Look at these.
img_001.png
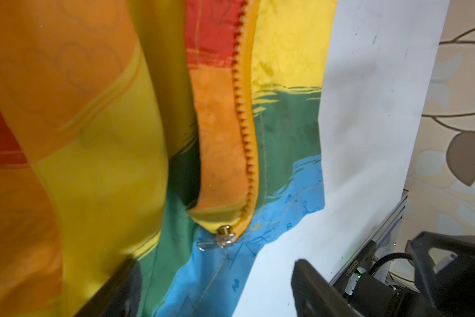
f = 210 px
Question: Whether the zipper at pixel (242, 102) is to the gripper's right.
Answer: Yes.

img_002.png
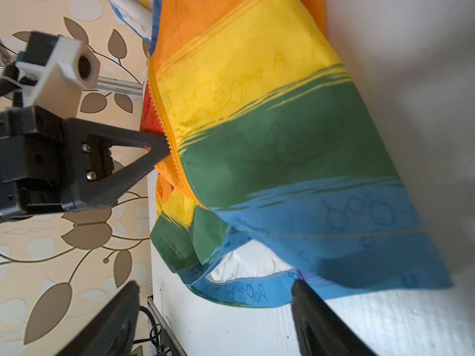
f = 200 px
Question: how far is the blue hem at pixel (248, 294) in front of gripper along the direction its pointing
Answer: 6.3 centimeters.

